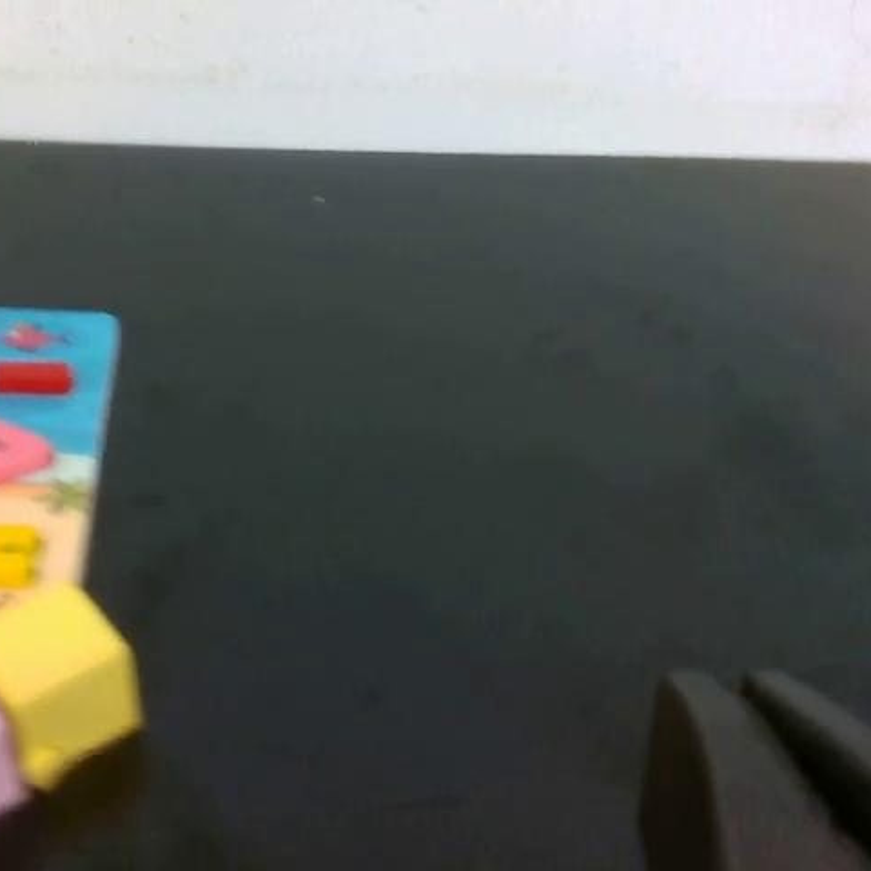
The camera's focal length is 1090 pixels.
[request] Does the yellow cube near (x=51, y=657) need to be pushed right or left to be horizontally centred in the photo?
[reply] right
[request] Is the yellow cube near (x=51, y=657) narrow enough to fit between fingers with a 0.02 metres opening?
[reply] no
